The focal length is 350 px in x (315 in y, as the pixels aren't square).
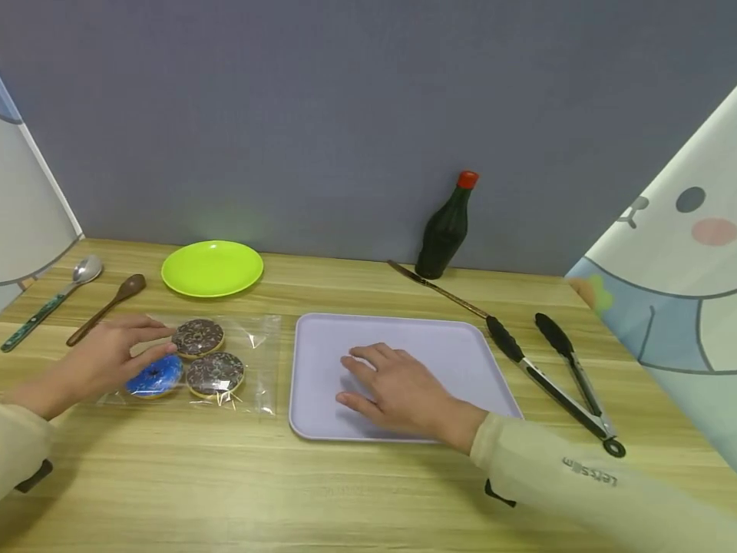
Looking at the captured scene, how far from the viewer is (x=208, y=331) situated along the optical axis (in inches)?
18.33

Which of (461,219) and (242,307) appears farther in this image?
(461,219)

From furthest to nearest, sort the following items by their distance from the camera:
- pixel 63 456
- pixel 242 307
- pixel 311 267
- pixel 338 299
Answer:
pixel 311 267
pixel 338 299
pixel 242 307
pixel 63 456

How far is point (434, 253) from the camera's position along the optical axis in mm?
669

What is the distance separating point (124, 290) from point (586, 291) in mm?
867

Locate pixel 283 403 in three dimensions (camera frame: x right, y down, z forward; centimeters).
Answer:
(-10.8, 17.9, 42.9)

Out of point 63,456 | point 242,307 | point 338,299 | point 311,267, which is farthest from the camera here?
point 311,267

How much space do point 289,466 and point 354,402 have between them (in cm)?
10.5

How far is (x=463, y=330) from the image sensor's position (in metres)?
0.587

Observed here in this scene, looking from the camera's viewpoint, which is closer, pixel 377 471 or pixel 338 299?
pixel 377 471

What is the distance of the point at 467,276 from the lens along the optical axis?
749mm

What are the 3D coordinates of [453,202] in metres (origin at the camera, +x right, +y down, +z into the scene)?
(0.144, -0.141, 0.620)

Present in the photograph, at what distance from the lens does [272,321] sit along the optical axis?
53.0 centimetres

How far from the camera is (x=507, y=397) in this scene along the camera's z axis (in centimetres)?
50.0

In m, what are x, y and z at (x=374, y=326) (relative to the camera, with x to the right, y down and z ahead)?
(0.009, 0.089, 0.559)

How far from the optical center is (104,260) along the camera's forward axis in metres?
0.583

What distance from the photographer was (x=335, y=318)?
0.557 m

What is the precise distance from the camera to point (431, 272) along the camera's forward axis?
700 millimetres

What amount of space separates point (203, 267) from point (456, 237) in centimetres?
44.9

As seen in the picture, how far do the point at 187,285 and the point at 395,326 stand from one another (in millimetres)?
350

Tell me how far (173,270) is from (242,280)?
0.115 meters

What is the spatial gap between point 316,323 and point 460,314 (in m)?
0.258

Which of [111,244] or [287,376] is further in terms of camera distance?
[111,244]
